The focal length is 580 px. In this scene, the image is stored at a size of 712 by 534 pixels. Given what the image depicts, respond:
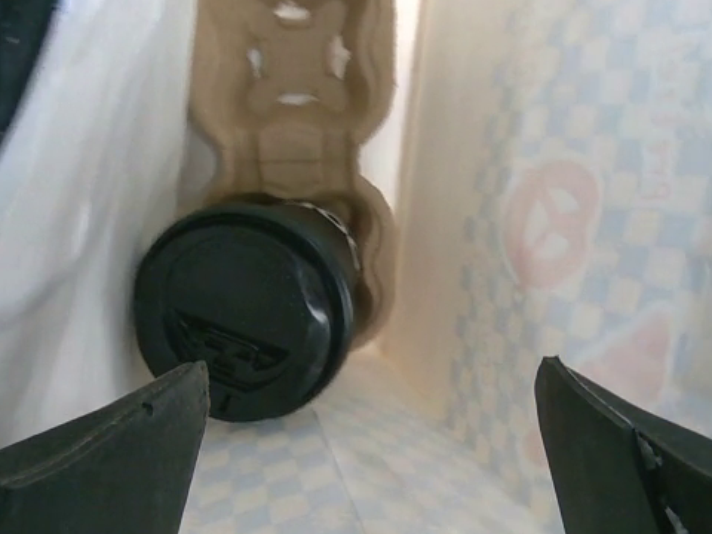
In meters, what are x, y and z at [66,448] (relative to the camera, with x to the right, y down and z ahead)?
(-0.044, 0.028, 0.089)

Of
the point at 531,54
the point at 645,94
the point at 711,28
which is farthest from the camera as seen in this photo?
the point at 531,54

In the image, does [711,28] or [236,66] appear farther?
[236,66]

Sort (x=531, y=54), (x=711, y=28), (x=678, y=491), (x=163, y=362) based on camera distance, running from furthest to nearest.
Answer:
(x=163, y=362), (x=531, y=54), (x=711, y=28), (x=678, y=491)

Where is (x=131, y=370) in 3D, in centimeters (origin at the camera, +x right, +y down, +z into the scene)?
(-13.2, 6.1, 34.3)

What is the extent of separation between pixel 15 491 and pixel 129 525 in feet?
0.12

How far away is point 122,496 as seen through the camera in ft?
0.32

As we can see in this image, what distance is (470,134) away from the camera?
323mm

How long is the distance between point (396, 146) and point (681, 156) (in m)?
0.20

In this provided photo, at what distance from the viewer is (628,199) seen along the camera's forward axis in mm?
248

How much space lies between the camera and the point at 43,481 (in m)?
0.08

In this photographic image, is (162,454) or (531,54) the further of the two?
(531,54)

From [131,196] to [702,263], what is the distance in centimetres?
27.9

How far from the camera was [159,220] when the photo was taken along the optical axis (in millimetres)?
332

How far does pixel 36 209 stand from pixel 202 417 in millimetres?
210

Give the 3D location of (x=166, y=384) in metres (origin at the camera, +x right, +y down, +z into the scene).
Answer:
(-0.040, 0.025, 0.124)

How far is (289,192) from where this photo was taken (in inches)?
13.48

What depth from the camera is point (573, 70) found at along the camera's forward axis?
26.5 centimetres

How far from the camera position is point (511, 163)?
0.970 feet

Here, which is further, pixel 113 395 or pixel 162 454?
pixel 113 395

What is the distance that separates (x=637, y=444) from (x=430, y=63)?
0.30 meters

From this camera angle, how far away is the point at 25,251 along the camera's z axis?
0.30m

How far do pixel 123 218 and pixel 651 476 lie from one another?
299 millimetres
